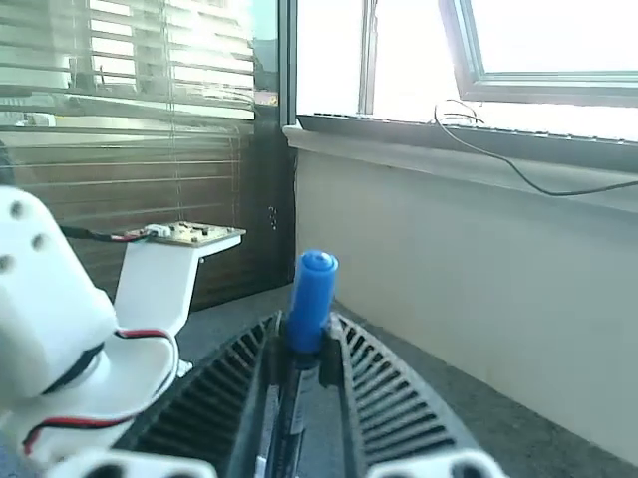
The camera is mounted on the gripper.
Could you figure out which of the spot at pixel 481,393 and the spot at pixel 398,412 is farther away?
spot at pixel 481,393

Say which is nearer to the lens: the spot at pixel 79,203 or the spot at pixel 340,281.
spot at pixel 79,203

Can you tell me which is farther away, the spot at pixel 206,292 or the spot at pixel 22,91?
spot at pixel 206,292

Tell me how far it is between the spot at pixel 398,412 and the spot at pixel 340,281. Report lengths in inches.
24.2

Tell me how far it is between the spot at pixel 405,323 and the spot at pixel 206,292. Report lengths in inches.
13.0

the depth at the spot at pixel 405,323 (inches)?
24.1

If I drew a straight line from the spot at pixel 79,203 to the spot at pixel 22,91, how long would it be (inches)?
5.8

